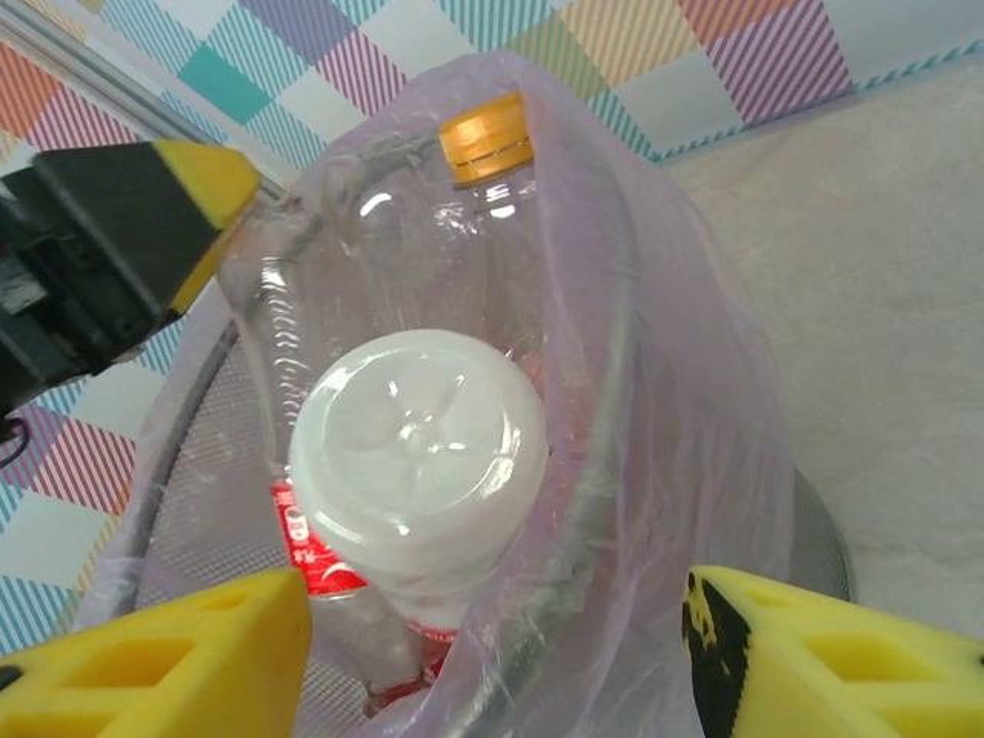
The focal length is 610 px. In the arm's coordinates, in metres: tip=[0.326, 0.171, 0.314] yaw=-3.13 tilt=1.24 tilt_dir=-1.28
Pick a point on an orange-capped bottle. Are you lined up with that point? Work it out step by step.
Orange-capped bottle: pixel (485, 146)
Going straight down, the gripper lands: below the picture
Offset right in the picture ≈ -0.002 m
Offset up in the picture ≈ 0.133 m
Picture right, in the arm's axes = (cos(yaw), sin(yaw)) = (cos(-3.13), sin(-3.13)) = (-1.000, -0.012)
Picture up, in the arm's axes = (-sin(yaw), cos(yaw)) = (0.012, -1.000)
Move = offset right · picture right + offset up · picture up = -0.002 · (-1.000, -0.012) + 0.133 · (0.012, -1.000) = (0.004, -0.133) m
Target = tip + move = (0.326, 0.171) + (0.004, -0.133) = (0.330, 0.038) m
Length of the move = √(0.004² + (-0.133)²) = 0.133 m
Lined up (within 0.02 m)? 0.133 ≥ 0.02, so no
